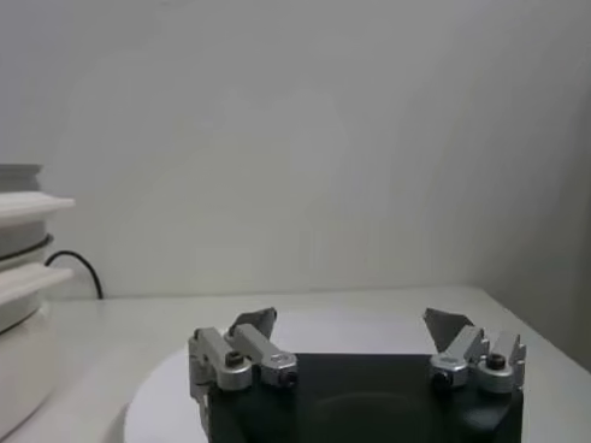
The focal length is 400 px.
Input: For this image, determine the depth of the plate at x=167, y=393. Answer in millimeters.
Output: 356 mm
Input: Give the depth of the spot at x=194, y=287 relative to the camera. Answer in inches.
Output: 26.9 in
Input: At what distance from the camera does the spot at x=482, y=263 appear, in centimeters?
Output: 65.5 cm
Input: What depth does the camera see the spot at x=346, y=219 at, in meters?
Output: 0.652 m
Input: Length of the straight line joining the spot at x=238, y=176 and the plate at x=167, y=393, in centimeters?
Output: 37.0 cm
